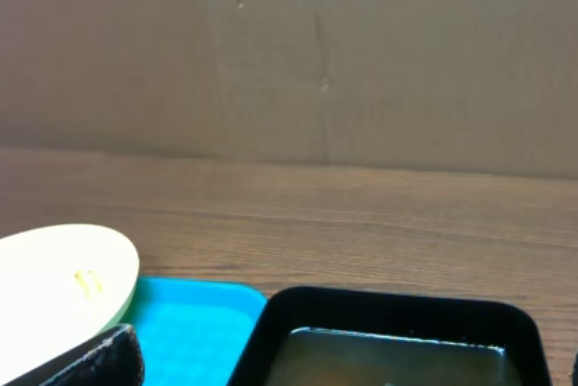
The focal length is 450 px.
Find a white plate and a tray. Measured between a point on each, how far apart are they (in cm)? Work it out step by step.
White plate: at (22, 297), depth ≈ 38.2 cm
Tray: at (339, 342), depth ≈ 33.6 cm
Gap across the image ≈ 27.3 cm
Depth gap = 38.2 − 33.6 = 4.6 cm
Total distance = √(gap across the image² + depth gap²) = √(27.3² + 4.6²) = 27.7 cm
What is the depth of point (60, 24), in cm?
65.4
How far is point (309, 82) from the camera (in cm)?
61.2
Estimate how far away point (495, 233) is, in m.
0.478
